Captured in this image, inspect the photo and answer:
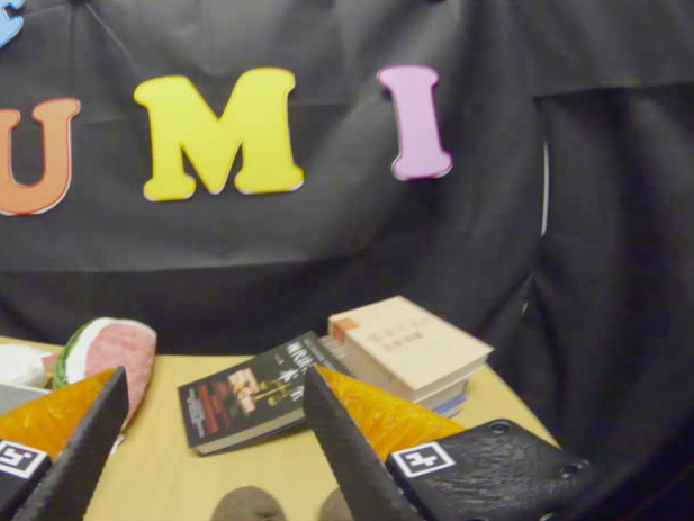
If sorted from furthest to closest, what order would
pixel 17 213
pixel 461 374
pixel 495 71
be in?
1. pixel 495 71
2. pixel 17 213
3. pixel 461 374

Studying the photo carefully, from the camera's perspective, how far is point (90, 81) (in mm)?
584

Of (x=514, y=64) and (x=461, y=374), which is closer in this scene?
(x=461, y=374)

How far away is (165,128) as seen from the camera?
26.48 inches

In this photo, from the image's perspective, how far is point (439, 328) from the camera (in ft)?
2.04

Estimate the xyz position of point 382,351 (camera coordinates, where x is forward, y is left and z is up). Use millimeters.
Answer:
(563, -65, -165)

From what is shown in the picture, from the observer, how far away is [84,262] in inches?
26.45

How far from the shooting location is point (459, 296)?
1008 mm

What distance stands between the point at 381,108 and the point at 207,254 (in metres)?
0.57

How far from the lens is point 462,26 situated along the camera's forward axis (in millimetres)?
785

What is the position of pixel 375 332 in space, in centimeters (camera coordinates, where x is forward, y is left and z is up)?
(61.8, -5.4, -14.1)

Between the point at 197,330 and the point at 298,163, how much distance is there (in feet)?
1.65

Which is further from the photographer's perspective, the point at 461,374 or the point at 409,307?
the point at 409,307

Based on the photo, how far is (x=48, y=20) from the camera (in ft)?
1.56

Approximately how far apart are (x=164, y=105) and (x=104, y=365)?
63.5 centimetres

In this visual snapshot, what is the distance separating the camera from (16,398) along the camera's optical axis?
0.905 ft

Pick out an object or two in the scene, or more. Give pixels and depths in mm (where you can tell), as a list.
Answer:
- pale wooden worktop [164, 495]
- dark-covered book [249, 395]: 505 mm

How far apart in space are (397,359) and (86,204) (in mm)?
742
